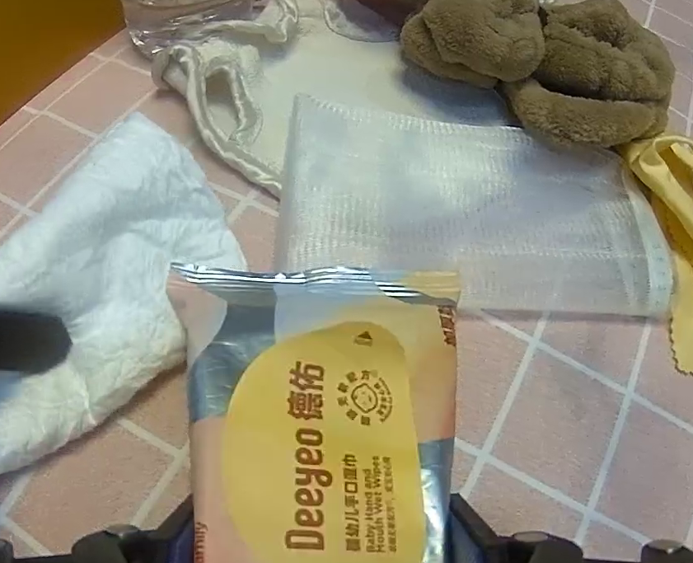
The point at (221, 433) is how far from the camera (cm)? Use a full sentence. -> From the viewpoint of this photo, the point at (221, 433) is 12.4 centimeters away.
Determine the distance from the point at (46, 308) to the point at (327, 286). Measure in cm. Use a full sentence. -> A straight line from the point at (46, 308) to the point at (327, 286) would be 8.2 centimeters long.
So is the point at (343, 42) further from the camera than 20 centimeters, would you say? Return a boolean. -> True
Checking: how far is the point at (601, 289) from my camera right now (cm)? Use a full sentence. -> The distance between the lens and the point at (601, 289) is 21.6 centimeters.
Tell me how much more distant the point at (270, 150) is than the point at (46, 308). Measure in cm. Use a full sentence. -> The range offset of the point at (270, 150) beyond the point at (46, 308) is 8.3 centimeters.
